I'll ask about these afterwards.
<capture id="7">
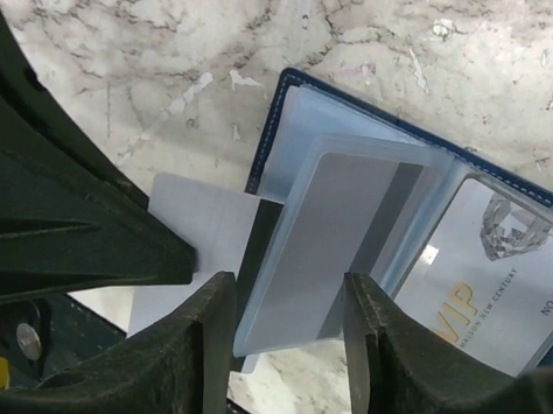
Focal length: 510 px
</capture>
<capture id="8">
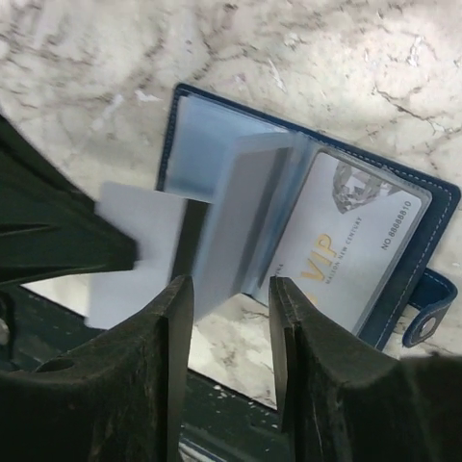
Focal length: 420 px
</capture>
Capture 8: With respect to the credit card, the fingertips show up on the left side of the frame.
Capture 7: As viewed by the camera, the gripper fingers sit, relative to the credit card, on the left.
